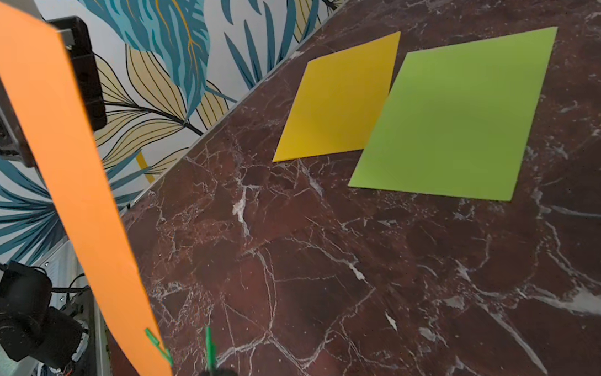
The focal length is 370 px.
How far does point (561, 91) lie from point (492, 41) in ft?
0.362

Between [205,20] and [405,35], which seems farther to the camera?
[205,20]

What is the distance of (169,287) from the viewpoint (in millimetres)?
485

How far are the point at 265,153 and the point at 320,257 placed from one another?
0.208m

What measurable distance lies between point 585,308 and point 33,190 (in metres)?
0.793

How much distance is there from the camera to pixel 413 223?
1.268 ft

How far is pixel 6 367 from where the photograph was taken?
0.528 metres

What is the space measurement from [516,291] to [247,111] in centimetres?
46.9

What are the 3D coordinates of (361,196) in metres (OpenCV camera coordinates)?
(0.061, 0.008, 0.433)

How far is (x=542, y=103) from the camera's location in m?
0.406

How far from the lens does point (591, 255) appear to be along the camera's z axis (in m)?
0.314

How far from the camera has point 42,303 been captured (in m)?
0.411

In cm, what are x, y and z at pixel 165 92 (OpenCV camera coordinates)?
(-27.0, -17.9, 69.9)

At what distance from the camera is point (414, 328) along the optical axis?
0.330 m

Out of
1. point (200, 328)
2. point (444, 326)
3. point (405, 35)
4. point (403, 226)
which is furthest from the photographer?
point (405, 35)

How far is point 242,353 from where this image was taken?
37.9cm

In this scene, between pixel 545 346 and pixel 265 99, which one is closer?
pixel 545 346

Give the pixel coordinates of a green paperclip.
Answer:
[209,346]
